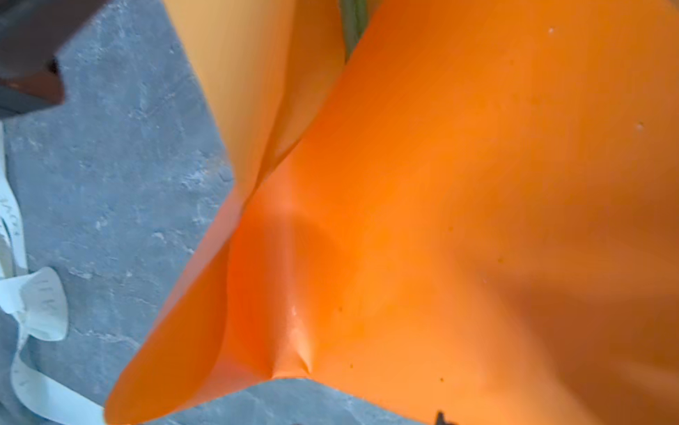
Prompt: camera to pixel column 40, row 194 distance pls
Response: Pixel column 40, row 194 sits about 37.4 cm away.

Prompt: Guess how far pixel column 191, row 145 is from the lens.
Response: 24.6 cm.

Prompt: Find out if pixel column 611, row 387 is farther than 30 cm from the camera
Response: no

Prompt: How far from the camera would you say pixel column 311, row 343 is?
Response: The camera is 20.1 cm from pixel column 311, row 343.

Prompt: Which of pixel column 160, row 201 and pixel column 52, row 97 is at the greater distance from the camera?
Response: pixel column 160, row 201

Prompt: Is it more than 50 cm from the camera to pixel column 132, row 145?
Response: no

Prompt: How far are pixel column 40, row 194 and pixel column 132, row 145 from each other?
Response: Approximately 14.2 cm.

